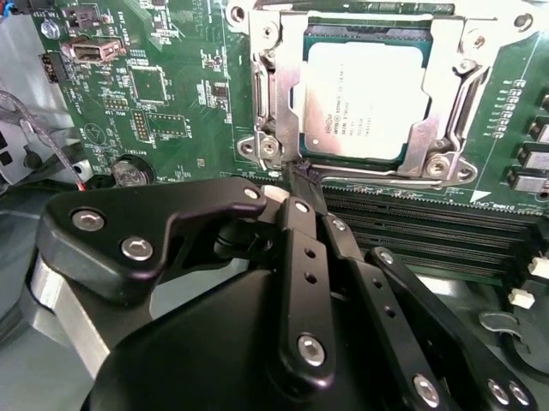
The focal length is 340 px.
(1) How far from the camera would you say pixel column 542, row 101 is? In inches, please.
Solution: Around 4.6 in
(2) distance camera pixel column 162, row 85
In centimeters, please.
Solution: Around 15.0 cm
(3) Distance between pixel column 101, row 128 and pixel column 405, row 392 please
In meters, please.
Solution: Around 0.176 m
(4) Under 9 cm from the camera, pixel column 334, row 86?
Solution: No
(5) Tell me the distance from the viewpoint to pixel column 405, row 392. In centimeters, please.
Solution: Around 6.3 cm
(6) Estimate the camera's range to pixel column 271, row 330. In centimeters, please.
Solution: Around 6.9 cm
